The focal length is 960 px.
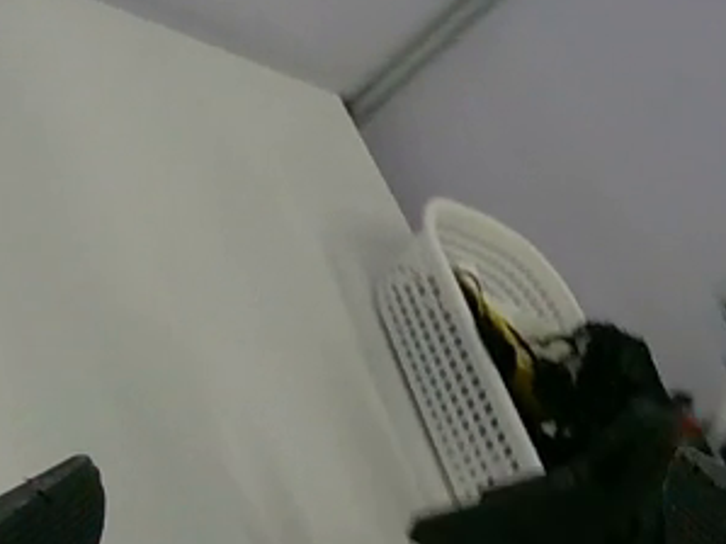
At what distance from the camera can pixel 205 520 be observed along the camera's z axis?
1.666 feet

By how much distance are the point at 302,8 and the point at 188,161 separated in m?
0.252

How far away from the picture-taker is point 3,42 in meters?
0.633

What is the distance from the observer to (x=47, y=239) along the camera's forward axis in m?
0.550

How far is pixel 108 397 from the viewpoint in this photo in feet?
1.678

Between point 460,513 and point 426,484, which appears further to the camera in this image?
point 426,484

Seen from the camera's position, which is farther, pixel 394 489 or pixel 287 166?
pixel 287 166

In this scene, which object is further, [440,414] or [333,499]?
[440,414]

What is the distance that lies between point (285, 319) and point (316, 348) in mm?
33

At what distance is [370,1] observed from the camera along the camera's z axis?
928mm

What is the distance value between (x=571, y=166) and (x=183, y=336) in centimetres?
48.6

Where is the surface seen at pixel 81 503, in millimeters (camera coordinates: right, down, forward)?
(-41, 34, 136)

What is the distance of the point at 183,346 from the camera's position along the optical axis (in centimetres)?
58.5

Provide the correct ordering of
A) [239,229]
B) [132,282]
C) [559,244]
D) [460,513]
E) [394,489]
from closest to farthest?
[460,513] → [132,282] → [394,489] → [239,229] → [559,244]

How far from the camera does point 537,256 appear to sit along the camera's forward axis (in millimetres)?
906

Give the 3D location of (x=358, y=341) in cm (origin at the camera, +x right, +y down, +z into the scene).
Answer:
(-0.4, 5.5, 74.3)

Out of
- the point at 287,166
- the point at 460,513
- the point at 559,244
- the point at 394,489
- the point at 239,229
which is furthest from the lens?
the point at 559,244

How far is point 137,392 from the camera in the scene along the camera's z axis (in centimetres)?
52.9

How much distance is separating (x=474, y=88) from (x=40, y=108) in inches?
19.87

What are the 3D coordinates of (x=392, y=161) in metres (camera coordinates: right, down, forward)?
(0.032, -0.118, 1.050)

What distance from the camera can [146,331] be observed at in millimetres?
567

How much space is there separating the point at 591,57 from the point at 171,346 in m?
0.548

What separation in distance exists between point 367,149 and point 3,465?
2.023 feet
